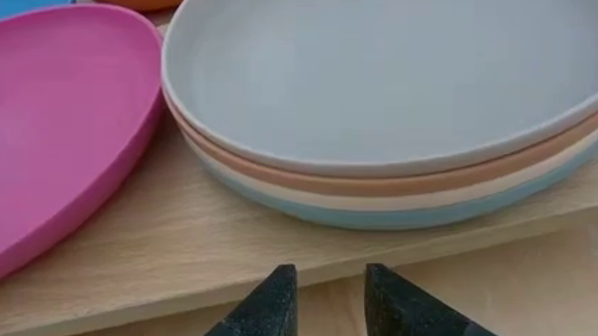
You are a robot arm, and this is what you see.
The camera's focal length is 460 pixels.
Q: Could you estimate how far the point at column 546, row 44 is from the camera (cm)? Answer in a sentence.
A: From the lens, the point at column 546, row 44 is about 18.2 centimeters away.
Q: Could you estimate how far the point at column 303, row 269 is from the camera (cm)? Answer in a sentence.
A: From the lens, the point at column 303, row 269 is about 15.7 centimeters away.
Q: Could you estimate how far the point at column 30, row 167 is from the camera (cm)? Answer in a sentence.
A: From the lens, the point at column 30, row 167 is about 20.8 centimeters away.
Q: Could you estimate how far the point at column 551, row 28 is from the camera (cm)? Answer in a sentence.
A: From the lens, the point at column 551, row 28 is about 18.5 centimeters away.
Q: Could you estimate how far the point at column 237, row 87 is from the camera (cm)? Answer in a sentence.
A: From the lens, the point at column 237, row 87 is about 19.8 centimeters away.
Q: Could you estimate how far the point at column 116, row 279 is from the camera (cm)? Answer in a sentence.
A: From the lens, the point at column 116, row 279 is about 16.6 centimeters away.
